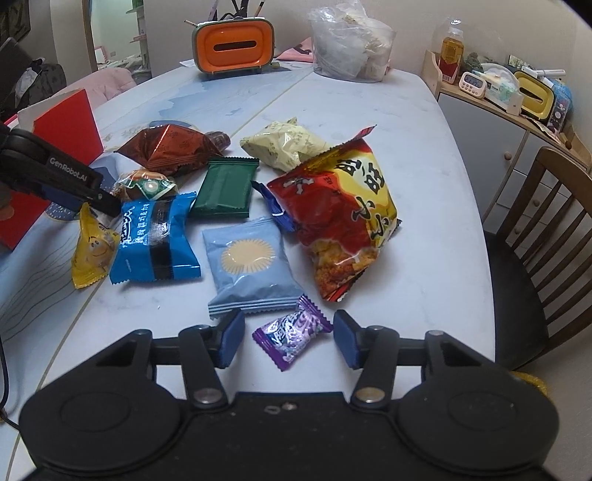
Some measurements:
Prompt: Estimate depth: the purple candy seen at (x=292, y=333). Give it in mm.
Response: 153 millimeters

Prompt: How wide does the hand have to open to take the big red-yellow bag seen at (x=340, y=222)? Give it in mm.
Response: 69 millimeters

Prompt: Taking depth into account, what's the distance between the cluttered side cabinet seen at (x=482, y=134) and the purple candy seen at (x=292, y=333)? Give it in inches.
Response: 29.6 inches

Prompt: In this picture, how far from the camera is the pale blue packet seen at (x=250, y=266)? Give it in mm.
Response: 170 millimeters

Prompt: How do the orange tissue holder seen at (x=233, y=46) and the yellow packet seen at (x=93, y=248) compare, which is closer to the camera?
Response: the yellow packet

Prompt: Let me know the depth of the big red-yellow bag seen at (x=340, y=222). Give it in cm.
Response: 15.9 centimeters

